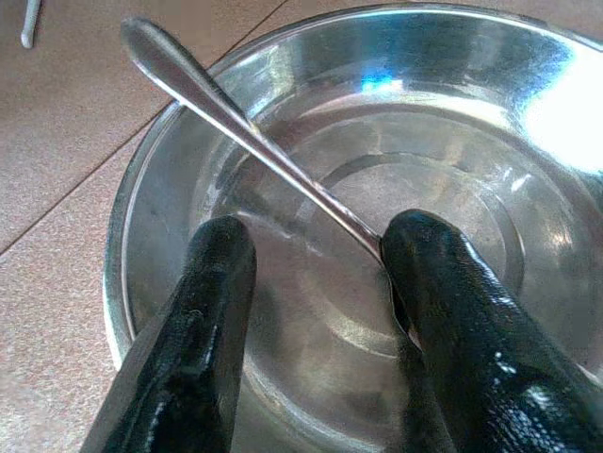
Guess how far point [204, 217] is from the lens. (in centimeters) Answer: 13.7 centimeters
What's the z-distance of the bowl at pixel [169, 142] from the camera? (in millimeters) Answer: 130 millimeters
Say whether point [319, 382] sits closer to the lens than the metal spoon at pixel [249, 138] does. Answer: Yes
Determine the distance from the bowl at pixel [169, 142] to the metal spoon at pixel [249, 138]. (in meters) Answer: 0.027 meters
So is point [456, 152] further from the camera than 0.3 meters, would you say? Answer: No
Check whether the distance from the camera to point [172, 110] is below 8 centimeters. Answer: No
